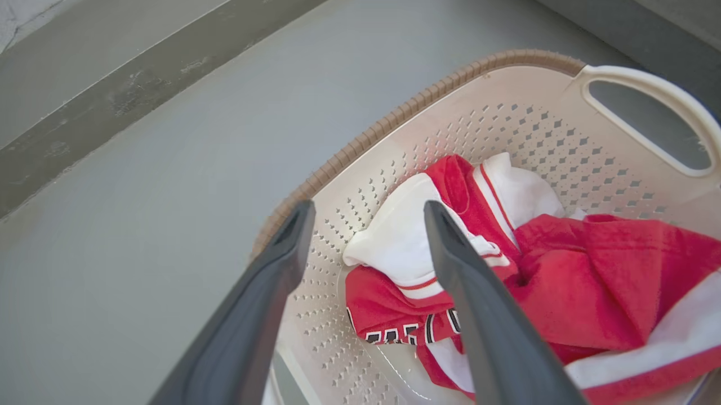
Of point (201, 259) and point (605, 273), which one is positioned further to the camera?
point (201, 259)

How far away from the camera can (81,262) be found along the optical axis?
1.017ft

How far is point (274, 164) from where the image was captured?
343mm

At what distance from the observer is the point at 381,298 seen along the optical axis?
0.716 feet

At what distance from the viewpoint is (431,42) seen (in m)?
0.406

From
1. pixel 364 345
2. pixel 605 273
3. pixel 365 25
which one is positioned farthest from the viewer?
pixel 365 25

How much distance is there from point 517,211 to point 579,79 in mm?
114

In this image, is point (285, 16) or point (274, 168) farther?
point (285, 16)

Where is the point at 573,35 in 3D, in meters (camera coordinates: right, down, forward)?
(0.314, -0.232, 0.390)

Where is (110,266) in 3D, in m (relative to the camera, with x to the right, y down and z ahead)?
(-0.289, 0.087, 0.306)

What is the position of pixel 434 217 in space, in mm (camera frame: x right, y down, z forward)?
(24, 8, 91)

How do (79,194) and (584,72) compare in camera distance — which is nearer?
(584,72)

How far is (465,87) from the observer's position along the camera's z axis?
0.684 ft

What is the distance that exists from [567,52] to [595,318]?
1.245 ft

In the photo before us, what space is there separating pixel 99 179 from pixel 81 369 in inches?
8.99

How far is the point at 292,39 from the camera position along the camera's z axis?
0.429 m

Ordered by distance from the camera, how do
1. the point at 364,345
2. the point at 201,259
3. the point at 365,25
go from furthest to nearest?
the point at 365,25 → the point at 201,259 → the point at 364,345

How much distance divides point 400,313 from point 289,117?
0.280 m

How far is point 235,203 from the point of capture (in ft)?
1.064

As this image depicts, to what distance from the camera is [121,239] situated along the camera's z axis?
0.318 m

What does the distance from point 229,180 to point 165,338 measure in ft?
0.597

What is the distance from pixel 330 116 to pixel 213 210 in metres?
0.186

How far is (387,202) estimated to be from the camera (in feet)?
0.822
